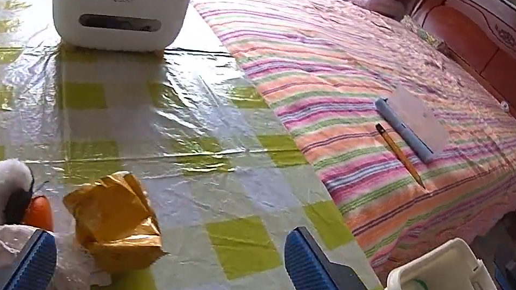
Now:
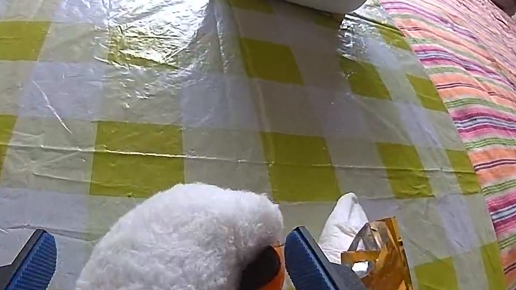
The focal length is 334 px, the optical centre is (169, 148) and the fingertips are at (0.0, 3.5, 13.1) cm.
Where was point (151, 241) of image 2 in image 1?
out of view
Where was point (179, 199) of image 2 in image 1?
out of view
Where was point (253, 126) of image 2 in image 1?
[56, 139]
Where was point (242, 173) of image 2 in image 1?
[43, 169]
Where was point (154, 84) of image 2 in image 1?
out of view
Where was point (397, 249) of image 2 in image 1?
[131, 192]
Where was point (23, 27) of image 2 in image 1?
out of view
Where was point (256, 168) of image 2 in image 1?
[54, 165]
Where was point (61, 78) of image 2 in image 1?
out of view
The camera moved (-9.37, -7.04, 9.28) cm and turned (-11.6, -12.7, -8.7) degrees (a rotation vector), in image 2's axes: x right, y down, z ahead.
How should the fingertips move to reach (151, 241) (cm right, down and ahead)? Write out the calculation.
In image 1: out of view, so can't triangulate
Estimated depth ≈ 12.5 cm
Right of the camera = (x − centre x) × depth / focal length = (151 − 169) × 12.5 / 334 = -0.7 cm
Down from the camera = (y − centre y) × depth / focal length = (241 − 148) × 12.5 / 334 = 3.5 cm
Offset = (right, down, depth) − fingertips = (-0.7, 3.5, 12.5) − (0.0, 3.5, 13.1) = (-0.7, 0.0, -0.6) cm
Is that point where the fingertips would close? yes
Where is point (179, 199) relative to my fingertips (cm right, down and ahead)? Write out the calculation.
In image 1: out of view, so can't triangulate
Estimated depth ≈ 14.1 cm
Right of the camera = (x − centre x) × depth / focal length = (179 − 169) × 14.1 / 334 = 0.4 cm
Down from the camera = (y − centre y) × depth / focal length = (199 − 148) × 14.1 / 334 = 2.2 cm
Offset = (right, down, depth) − fingertips = (0.4, 2.2, 14.1) − (0.0, 3.5, 13.1) = (0.4, -1.3, 1.0) cm
Is that point where the fingertips would close? maybe
